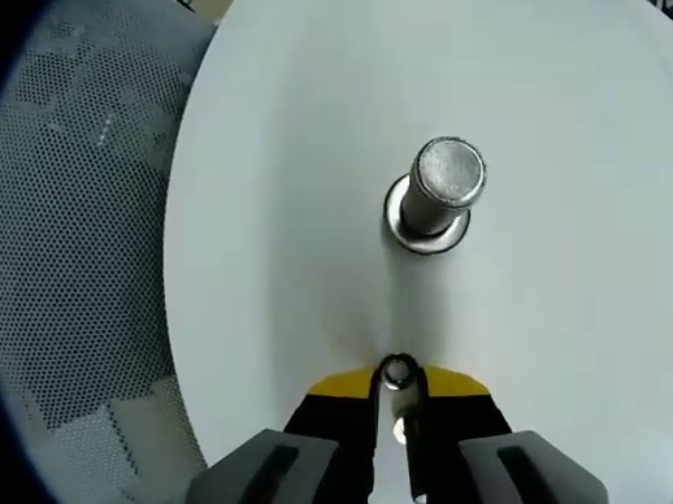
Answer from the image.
the surface at <268, 259> distance from viewpoint: 14 cm
direct distance the small washer located at <398, 372>–the upright threaded stud located at <434, 196>: 9 cm
lens-to-small washer located at <398, 372> distance: 12 cm
the upright threaded stud located at <434, 196> depth value: 6 cm
the white table located at <602, 261> camera depth: 10 cm
the surface at <442, 164> or the surface at <442, 116> farther away: The surface at <442, 116>
closer: the surface at <429, 165> or the surface at <552, 373>: The surface at <429, 165>
the surface at <253, 78> observed depth: 15 cm
